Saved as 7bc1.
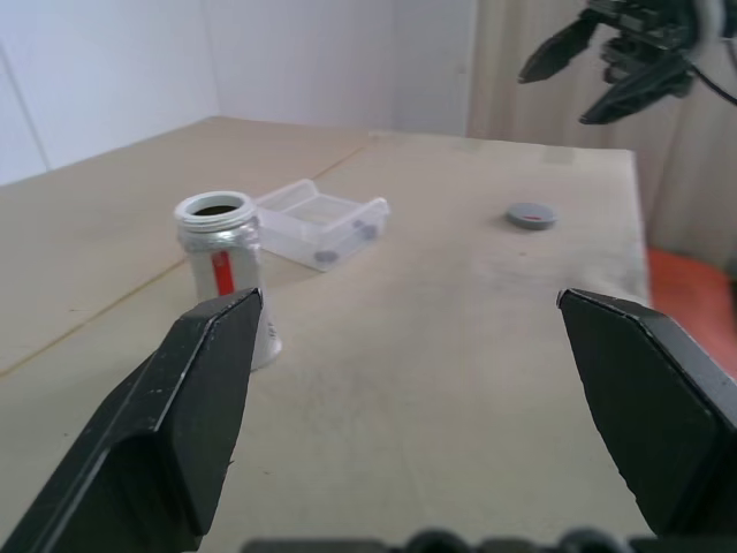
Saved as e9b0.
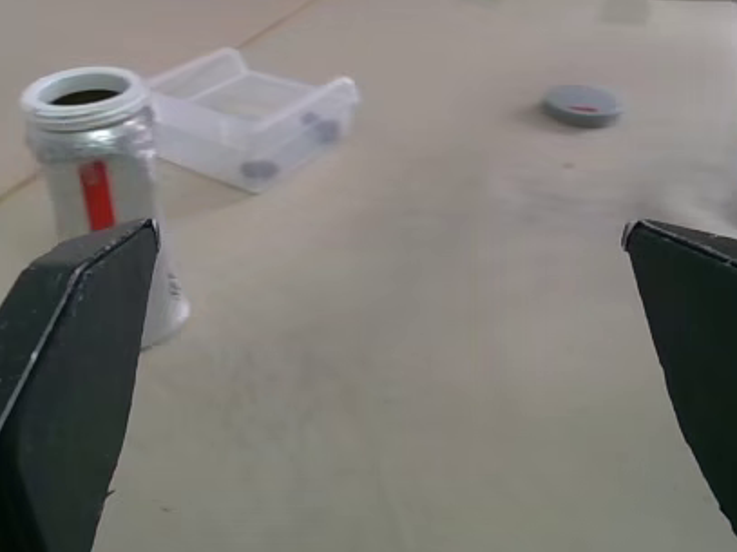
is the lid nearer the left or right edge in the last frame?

Left

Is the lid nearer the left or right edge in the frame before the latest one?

Left

